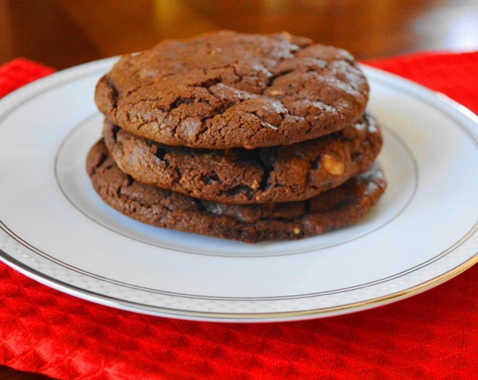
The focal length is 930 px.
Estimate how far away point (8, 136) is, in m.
0.315
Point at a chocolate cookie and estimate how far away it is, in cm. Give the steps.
Location: (235, 215)
Endpoints: (98, 193), (364, 215)
Apparent size = √((364 - 98)² + (215 - 193)²) = 267 px
Physical size ≈ 8.2 cm
Depth = focal length × physical size / apparent size = 930 × 8.2 / 267 = 28.6 cm
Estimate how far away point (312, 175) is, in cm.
27.9
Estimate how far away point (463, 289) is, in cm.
26.7
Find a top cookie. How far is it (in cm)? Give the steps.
Location: (233, 90)
Endpoints: (95, 94), (367, 88)
Apparent size = √((367 - 95)² + (94 - 88)²) = 272 px
Physical size ≈ 8.2 cm
Depth = focal length × physical size / apparent size = 930 × 8.2 / 272 = 28.0 cm
